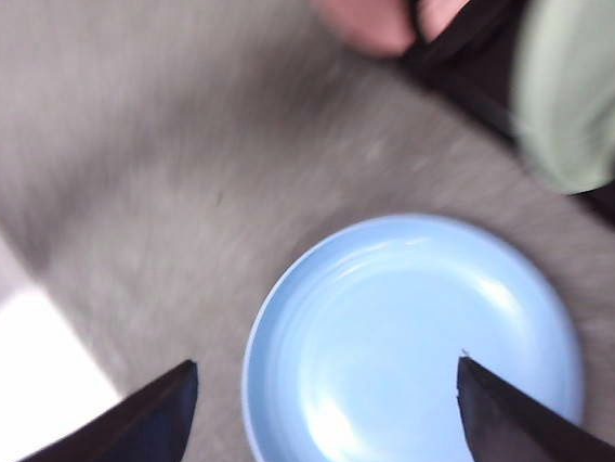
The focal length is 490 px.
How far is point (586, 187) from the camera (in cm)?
28.9
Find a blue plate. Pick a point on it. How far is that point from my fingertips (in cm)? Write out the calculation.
Where the fingertips would meet: at (330, 375), depth ~ 12.3 cm
Blue plate: at (363, 330), depth ~ 32.3 cm
Ahead = object depth - fingertip depth = 32.3 - 12.3 = 20.0 cm
Right of the fingertips ~ 2.3 cm
Down from the fingertips ~ 1.8 cm
Distance = sqrt(ahead**2 + right**2 + down**2) = sqrt(20.0**2 + 2.3**2 + 1.8**2) = 20.2 cm
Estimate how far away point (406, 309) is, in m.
0.320
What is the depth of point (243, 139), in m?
0.406
